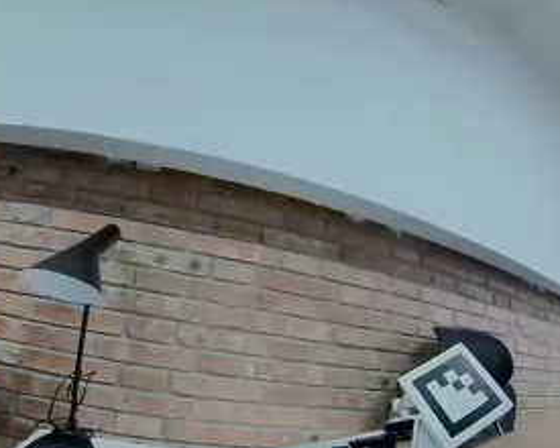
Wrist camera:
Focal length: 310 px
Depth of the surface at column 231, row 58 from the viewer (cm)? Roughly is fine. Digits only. 83
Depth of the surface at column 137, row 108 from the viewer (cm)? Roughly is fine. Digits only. 68
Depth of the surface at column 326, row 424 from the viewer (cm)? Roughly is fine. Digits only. 72
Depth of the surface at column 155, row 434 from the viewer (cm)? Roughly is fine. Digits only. 56
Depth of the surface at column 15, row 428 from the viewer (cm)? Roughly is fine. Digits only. 45
